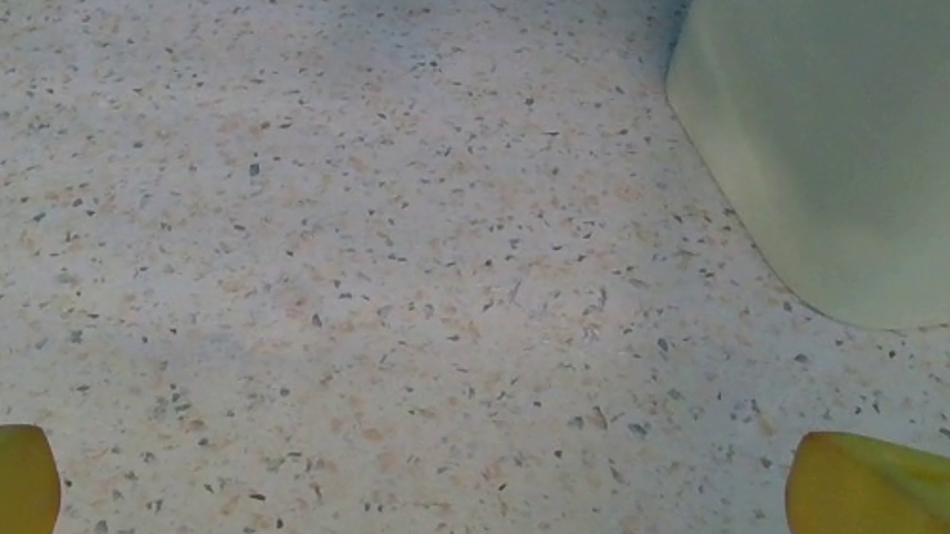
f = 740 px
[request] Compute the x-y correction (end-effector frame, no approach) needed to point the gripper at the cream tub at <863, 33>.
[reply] 9.9 cm right, 3.2 cm up
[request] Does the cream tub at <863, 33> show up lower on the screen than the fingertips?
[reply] no
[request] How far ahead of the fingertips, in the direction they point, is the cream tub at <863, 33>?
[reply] 9.8 cm
